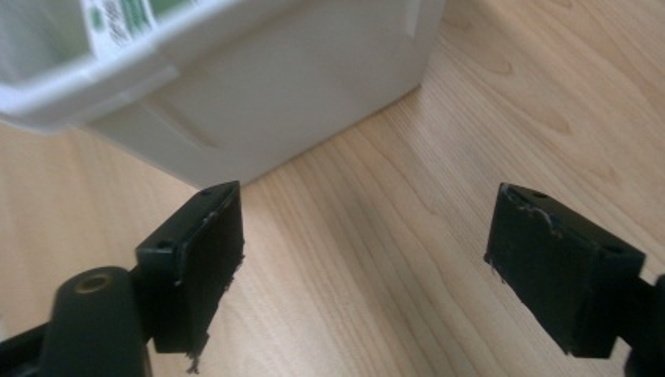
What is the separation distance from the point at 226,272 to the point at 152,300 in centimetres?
2.3

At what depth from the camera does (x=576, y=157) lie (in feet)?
0.634

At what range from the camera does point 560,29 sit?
0.218 meters

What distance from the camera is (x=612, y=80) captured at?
20.4 centimetres

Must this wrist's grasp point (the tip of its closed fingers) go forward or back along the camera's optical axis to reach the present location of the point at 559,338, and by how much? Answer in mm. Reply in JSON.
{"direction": "back", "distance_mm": 38}

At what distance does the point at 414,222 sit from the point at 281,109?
0.097 m

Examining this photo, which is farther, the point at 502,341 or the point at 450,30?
the point at 450,30

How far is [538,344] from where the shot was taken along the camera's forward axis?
16.9 cm

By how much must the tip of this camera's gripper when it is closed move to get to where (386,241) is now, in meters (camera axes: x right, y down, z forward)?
(0.022, 0.021, 0.079)

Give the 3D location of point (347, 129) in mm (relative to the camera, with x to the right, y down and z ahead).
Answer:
(10, -38, 214)

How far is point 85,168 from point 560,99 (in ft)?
1.011

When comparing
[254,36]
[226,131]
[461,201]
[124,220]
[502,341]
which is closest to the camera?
[254,36]

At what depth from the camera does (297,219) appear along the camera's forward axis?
201 mm

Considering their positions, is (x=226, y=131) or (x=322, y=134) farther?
(x=322, y=134)

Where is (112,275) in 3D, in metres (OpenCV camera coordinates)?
(-0.043, 0.017, 0.066)

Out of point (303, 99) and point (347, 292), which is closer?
point (303, 99)

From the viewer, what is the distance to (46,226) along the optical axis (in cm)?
21.9

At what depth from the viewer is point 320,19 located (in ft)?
0.381

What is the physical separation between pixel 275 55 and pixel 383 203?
0.352ft

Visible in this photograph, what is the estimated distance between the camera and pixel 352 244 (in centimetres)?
19.3

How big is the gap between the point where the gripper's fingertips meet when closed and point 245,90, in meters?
0.065

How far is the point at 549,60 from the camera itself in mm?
212

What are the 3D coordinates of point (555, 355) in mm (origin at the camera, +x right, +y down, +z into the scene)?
(111, 82, 167)

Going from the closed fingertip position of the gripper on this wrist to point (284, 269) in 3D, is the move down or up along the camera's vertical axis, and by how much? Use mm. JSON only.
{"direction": "down", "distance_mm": 37}

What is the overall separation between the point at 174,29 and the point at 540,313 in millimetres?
115

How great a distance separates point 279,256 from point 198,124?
92 mm

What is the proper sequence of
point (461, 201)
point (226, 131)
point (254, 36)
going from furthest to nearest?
point (461, 201)
point (226, 131)
point (254, 36)
